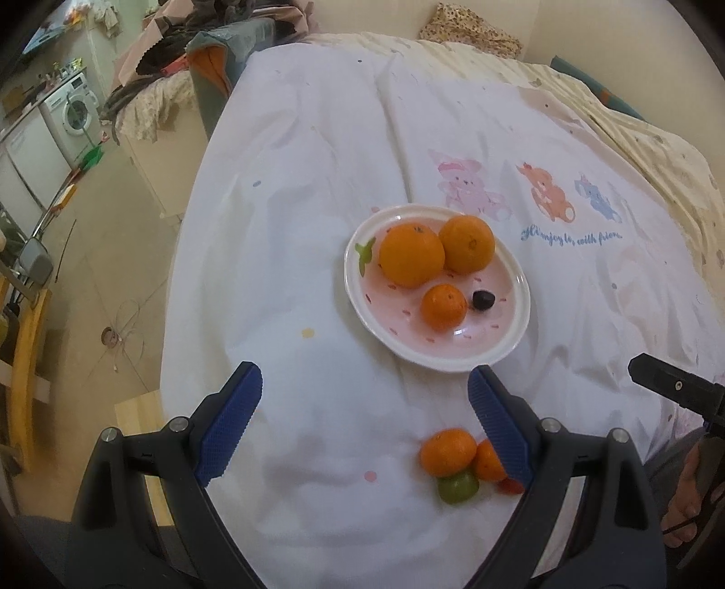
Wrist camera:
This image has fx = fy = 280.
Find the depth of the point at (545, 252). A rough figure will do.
31 cm

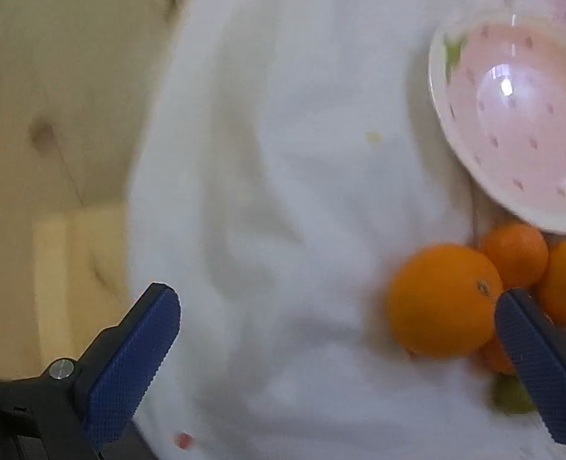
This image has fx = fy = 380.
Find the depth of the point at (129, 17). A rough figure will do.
89 cm

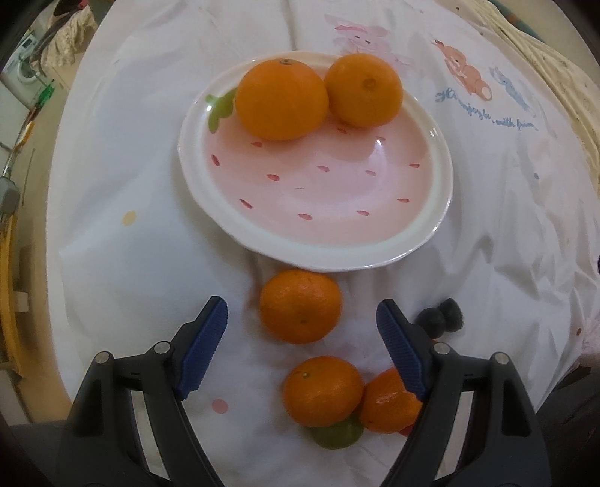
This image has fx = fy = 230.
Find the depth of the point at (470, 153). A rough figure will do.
16 cm

